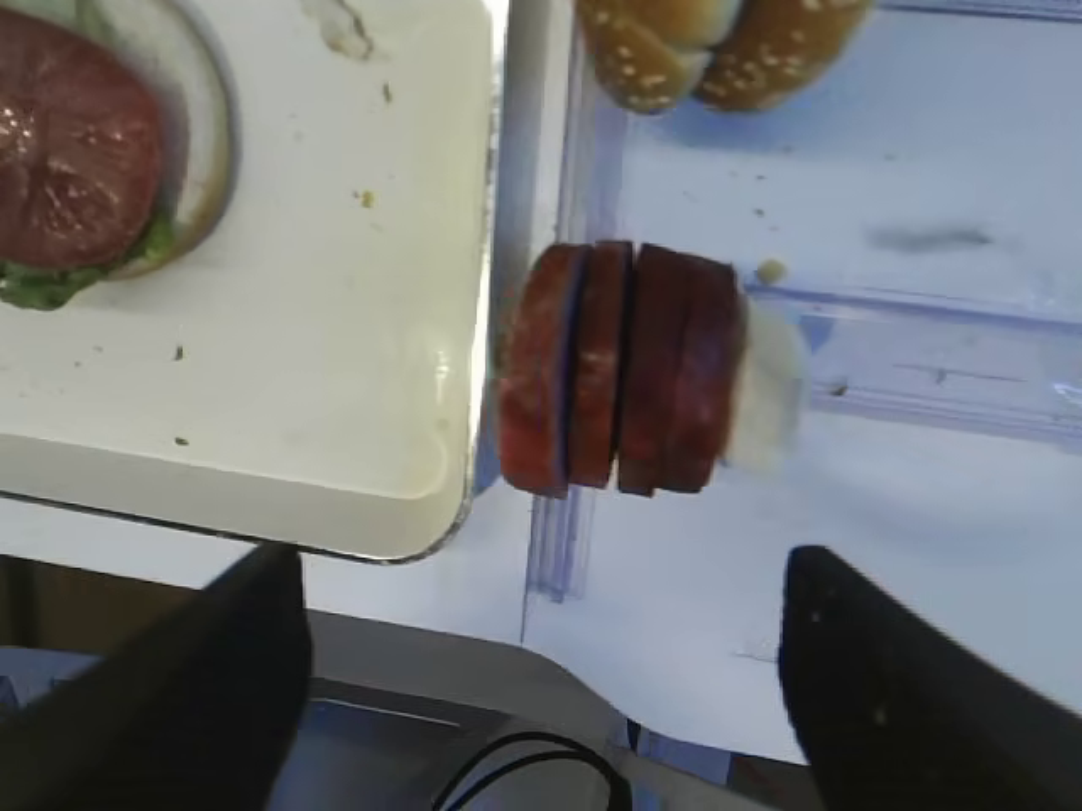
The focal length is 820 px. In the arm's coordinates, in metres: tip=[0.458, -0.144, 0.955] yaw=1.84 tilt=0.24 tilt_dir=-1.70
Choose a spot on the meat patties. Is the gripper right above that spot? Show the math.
Meat patties: pixel (597, 370)
Spot straight below the gripper: (611, 437)
Gap right in the picture ≈ -0.003 m
Gap up in the picture ≈ 0.015 m
Picture right, in the arm's axes = (cos(yaw), sin(yaw)) = (cos(1.84), sin(1.84)) = (-0.266, 0.964)
Picture up, in the arm's axes = (-sin(yaw), cos(yaw)) = (-0.964, -0.266)
Move = gap right · picture right + gap up · picture up = -0.003 · (-0.266, 0.964) + 0.015 · (-0.964, -0.266) = (-0.014, -0.007) m
Target = tip + move = (0.458, -0.144) + (-0.014, -0.007) = (0.444, -0.151) m
Length of the move = √((-0.014)² + (-0.007)²) = 0.016 m
Lined up (within 0.02 m)? 0.016 < 0.02, so yes
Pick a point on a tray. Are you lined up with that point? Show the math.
Tray: pixel (306, 490)
Spot straight below the gripper: (611, 437)
Gap right in the picture ≈ -0.106 m
Gap up in the picture ≈ -0.047 m
Picture right, in the arm's axes = (cos(yaw), sin(yaw)) = (cos(1.84), sin(1.84)) = (-0.266, 0.964)
Picture up, in the arm's axes = (-sin(yaw), cos(yaw)) = (-0.964, -0.266)
Move = gap right · picture right + gap up · picture up = -0.106 · (-0.266, 0.964) + (-0.047) · (-0.964, -0.266) = (0.074, -0.090) m
Target = tip + move = (0.458, -0.144) + (0.074, -0.090) = (0.532, -0.234) m
Length of the move = √(0.074² + (-0.090)²) = 0.117 m
Lined up (within 0.02 m)? 0.117 ≥ 0.02, so no
